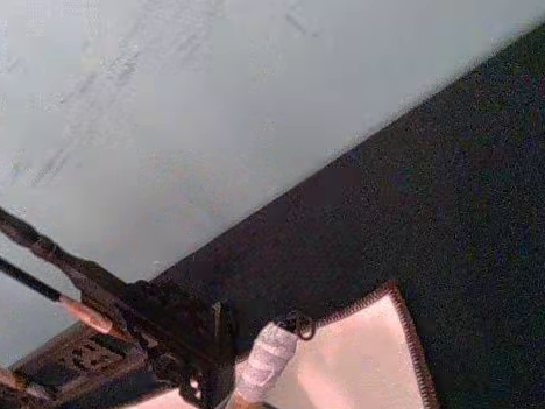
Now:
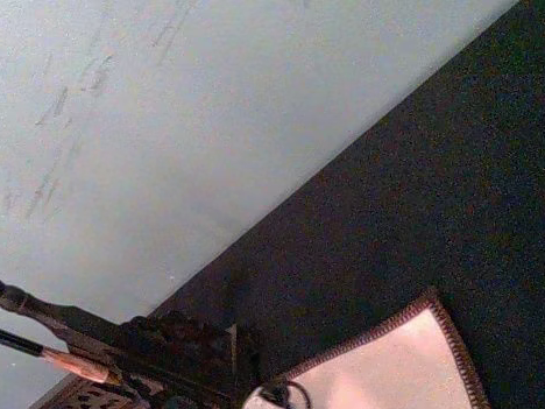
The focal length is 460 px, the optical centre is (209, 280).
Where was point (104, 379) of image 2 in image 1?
[108, 330]
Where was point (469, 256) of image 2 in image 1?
[425, 256]
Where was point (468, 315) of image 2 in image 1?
[419, 301]
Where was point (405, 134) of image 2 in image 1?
[383, 155]
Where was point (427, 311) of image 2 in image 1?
[387, 297]
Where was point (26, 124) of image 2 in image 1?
[51, 99]
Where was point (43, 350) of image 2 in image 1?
[60, 295]
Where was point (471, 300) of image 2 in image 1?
[422, 290]
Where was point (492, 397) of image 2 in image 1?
[431, 363]
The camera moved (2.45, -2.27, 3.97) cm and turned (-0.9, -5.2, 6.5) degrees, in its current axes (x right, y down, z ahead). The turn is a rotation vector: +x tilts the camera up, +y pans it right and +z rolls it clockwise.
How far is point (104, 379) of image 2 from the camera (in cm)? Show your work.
Match in image 1: (108, 330)
Lens distortion: small
Without the rotation = (108, 330) rotated by (0.9, 5.2, -6.5) degrees = (157, 331)
Disparity in x = 157 - 104 = 53 px
Pixels from centre = 157 - 209 = -52 px
Depth = (focal length * move right - pixels from centre * move ahead) / disparity = (460 * 2.45 - (-52) * 3.97) / 53 = (1127 - (-206.44)) / 53 = 1333.44 / 53 = 25.2 cm
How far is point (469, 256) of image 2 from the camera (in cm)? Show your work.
Match in image 1: (425, 256)
Lens distortion: small
Without the rotation = (425, 256) rotated by (0.9, 5.2, -6.5) degrees = (474, 219)
Disparity in y = 219 - 256 = -37 px
Pixels from centre = 219 - 280 = -61 px
Depth = (focal length * move down - pixels from centre * move ahead) / disparity = (460 * (-2.27) - (-61) * 3.97) / (-37) = (-1044.2 - (-242.17)) / (-37) = -802.03 / (-37) = 21.7 cm
